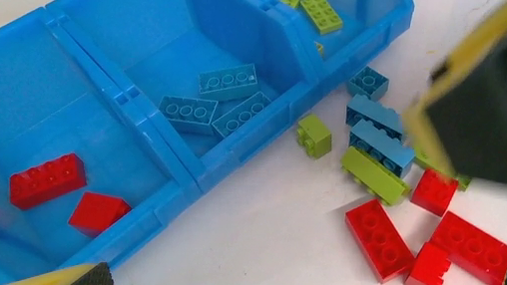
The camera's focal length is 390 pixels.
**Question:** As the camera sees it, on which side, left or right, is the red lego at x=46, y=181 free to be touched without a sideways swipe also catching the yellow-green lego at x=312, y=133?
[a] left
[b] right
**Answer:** a

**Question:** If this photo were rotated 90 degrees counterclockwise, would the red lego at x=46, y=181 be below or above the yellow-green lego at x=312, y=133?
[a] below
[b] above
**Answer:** a

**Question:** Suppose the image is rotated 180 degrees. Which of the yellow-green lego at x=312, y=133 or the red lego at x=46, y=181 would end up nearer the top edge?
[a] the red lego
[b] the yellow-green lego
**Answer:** a

